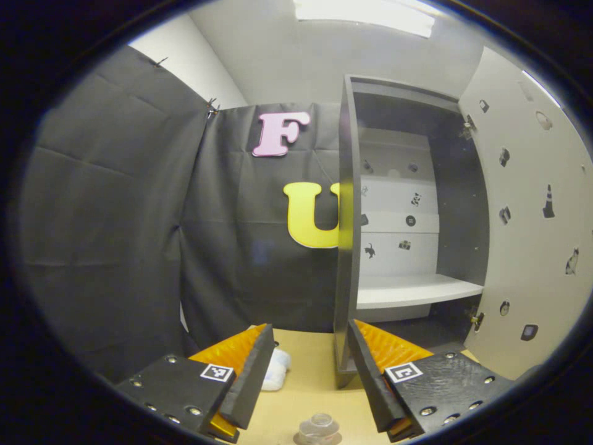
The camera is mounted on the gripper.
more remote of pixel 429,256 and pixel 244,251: pixel 244,251
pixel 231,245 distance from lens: 34.9 inches
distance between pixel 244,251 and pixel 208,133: 34.0 inches
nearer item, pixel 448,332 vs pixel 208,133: pixel 448,332
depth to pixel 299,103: 41.8 inches
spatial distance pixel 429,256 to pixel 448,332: 12.8 inches
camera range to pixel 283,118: 40.4 inches
